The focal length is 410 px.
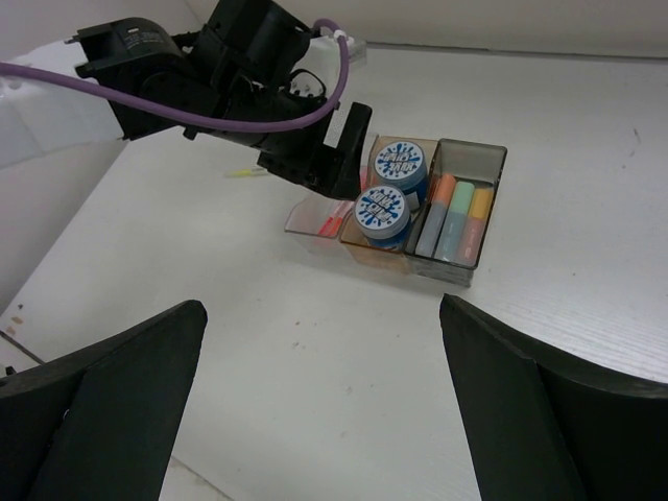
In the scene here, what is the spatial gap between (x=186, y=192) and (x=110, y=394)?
2.157ft

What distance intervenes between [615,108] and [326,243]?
0.41 meters

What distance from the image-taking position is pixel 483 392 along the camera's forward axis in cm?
10.7

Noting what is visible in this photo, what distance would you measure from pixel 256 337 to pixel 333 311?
4.20 inches

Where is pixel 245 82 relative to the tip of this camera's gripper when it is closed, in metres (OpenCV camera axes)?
(-0.063, -0.148, 0.162)

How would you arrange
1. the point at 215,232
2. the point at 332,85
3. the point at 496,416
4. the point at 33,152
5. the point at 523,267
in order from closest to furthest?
the point at 496,416 < the point at 33,152 < the point at 332,85 < the point at 523,267 < the point at 215,232

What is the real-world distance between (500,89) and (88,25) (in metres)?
0.73

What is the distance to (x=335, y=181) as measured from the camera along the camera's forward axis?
0.42m

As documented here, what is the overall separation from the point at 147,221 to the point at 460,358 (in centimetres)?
67.9

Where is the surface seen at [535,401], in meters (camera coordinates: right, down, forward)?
(0.039, 0.029, 0.079)

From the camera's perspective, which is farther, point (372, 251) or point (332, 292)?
point (332, 292)

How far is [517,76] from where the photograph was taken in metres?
0.59

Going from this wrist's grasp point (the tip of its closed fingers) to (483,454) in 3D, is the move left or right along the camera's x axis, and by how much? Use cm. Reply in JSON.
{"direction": "right", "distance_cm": 4.4}

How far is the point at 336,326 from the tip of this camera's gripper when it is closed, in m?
0.36

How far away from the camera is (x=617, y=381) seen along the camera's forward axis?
73mm

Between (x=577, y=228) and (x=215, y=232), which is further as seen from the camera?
(x=215, y=232)

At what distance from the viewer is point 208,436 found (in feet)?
1.61

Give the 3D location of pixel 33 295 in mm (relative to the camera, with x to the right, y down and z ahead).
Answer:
(-523, 73, 705)

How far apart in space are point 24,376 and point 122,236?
27.25 inches

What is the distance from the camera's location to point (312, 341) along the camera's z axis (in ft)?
1.65

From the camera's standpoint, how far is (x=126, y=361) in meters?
0.09

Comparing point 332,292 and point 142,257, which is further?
point 142,257

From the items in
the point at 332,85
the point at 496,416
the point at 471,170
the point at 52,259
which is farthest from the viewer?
the point at 52,259

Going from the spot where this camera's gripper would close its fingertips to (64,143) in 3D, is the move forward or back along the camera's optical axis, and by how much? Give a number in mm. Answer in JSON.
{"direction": "forward", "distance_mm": 131}

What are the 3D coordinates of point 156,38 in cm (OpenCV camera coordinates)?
(-12.7, -15.2, 28.7)

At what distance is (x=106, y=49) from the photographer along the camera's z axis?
0.913 ft

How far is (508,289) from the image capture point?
1.508ft
